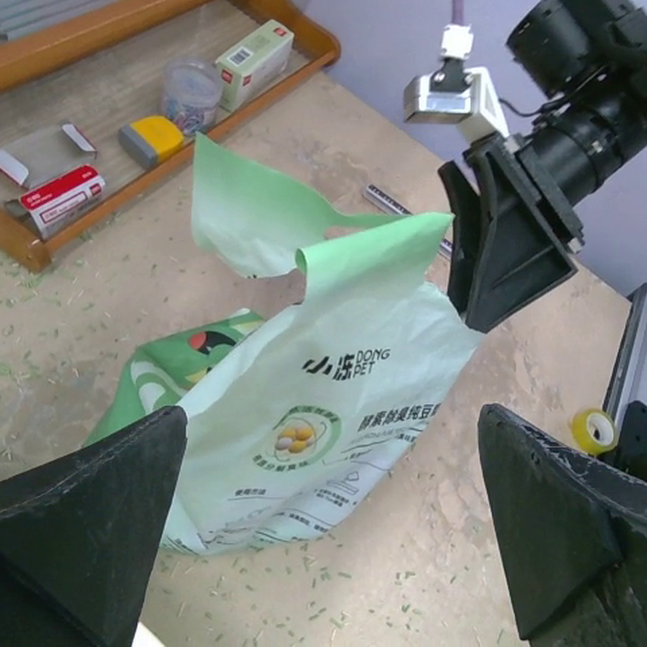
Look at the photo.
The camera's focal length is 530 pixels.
Query: Does the yellow tape roll have to move left or right to be centred horizontally in the picture?
Result: left
Query: Looking at the gripper camera image, is the small box at (x=259, y=57) wider than 10 cm?
Result: No
Query: For the small box at (x=259, y=57) to end up at the yellow tape roll, does it shift right or left?
Result: right
Query: Toward the bag at (x=309, y=401), does the small box at (x=259, y=57) need to move up or down in the image?
Result: down
Query: The bag at (x=309, y=401) is the destination. Which way should the yellow tape roll be pushed: left or right?
Result: left
Query: To land on the yellow tape roll, should the small box at (x=259, y=57) move up or down on screen?
Result: down
Query: What depth direction, closer to the camera or farther from it, takes the bag at (x=309, y=401) to the yellow tape roll?
Result: farther
